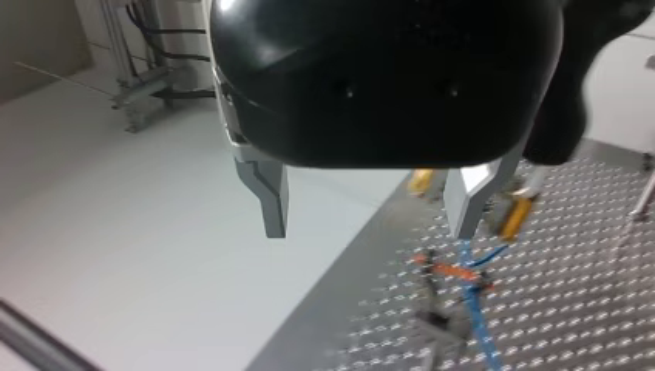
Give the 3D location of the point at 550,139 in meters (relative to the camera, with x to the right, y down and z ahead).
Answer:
(0.104, -0.027, 0.224)

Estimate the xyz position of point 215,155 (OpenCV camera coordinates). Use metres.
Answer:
(-0.462, -0.162, 1.871)

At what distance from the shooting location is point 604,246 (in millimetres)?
491

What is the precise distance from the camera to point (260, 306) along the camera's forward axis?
130.0cm

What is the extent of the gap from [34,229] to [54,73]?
1.173 meters

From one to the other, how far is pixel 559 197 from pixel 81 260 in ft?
4.404

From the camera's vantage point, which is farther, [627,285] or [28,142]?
[28,142]

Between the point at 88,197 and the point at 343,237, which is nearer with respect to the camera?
the point at 343,237

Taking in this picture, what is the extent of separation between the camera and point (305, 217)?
1.590m

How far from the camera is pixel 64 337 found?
1.201 m

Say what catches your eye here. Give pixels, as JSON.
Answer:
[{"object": "clip", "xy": [447, 271]}]

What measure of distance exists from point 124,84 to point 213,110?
1.326 feet

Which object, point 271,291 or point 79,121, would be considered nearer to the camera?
point 271,291

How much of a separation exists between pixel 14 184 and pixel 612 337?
189.6 centimetres

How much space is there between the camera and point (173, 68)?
6.648 feet

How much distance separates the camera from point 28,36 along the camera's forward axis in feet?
7.112

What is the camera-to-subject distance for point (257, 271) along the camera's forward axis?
4.586 feet

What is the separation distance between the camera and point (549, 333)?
0.403m
